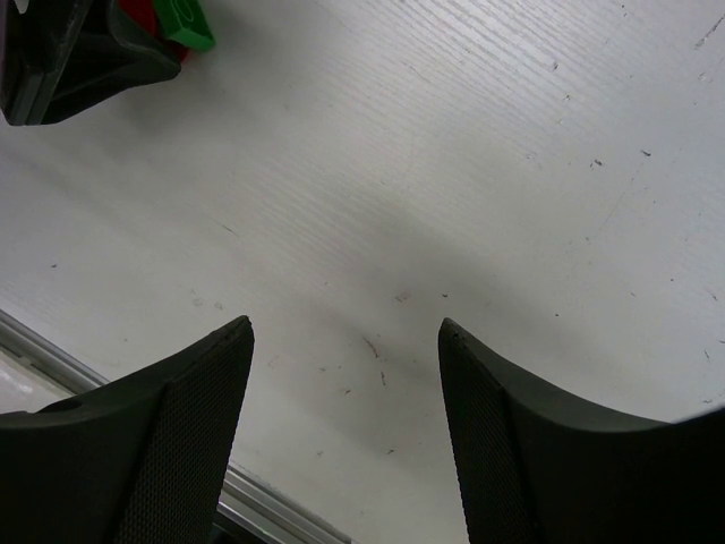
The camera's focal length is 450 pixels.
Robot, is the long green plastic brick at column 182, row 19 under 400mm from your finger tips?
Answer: yes
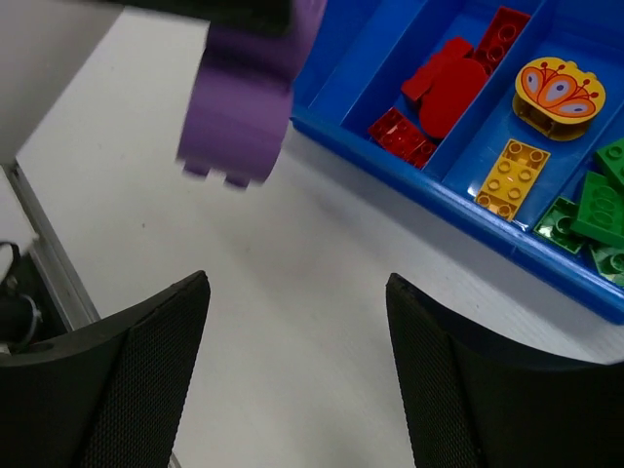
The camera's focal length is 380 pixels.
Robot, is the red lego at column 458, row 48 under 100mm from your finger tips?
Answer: no
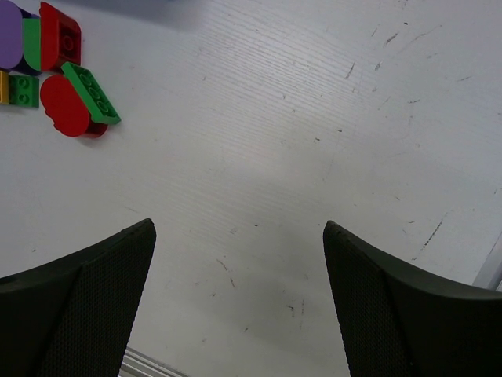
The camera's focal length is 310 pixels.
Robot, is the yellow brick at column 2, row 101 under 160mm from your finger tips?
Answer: no
